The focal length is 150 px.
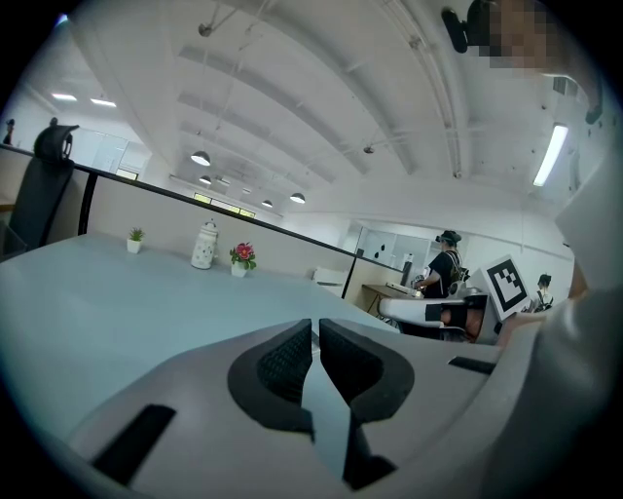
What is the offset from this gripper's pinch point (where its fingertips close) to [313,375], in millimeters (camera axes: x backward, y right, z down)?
(-105, -3, 181)

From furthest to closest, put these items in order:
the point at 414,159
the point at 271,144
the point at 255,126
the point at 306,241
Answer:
the point at 271,144 > the point at 255,126 > the point at 414,159 > the point at 306,241

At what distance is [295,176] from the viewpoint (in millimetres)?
5208

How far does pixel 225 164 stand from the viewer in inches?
183.18

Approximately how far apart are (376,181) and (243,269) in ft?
14.871

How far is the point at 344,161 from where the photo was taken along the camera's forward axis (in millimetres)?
3834

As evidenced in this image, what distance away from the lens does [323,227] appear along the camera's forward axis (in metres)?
5.273

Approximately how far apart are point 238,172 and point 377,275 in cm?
585.8

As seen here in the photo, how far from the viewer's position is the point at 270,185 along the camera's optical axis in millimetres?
5656

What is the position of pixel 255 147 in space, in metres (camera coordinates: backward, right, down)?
(-3.878, -1.720, -3.049)

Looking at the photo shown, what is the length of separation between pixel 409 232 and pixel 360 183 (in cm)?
229.2

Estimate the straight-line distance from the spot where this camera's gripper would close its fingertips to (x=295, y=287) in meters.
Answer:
0.604

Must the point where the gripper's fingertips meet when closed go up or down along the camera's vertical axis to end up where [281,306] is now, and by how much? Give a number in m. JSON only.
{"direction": "down", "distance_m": 0.146}

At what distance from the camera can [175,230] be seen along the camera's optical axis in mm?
501

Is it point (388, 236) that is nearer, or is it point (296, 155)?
point (296, 155)

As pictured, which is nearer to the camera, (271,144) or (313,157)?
(271,144)

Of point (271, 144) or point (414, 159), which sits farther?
point (271, 144)

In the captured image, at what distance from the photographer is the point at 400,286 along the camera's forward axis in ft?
5.876

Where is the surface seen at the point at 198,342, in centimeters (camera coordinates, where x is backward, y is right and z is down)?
(-19.2, -19.8, 16.9)

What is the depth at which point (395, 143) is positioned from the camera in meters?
2.473

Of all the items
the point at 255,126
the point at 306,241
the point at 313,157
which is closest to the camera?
the point at 306,241

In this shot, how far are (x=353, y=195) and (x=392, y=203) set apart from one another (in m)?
1.286

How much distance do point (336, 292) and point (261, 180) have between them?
5695mm

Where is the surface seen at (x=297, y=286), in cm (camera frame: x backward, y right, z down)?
(-73.7, -7.2, 20.4)

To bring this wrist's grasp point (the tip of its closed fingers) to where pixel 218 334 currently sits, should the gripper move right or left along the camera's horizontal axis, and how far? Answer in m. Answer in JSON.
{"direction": "left", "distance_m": 0.190}

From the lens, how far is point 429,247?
394.2 cm

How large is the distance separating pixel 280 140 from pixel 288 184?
7.129 feet
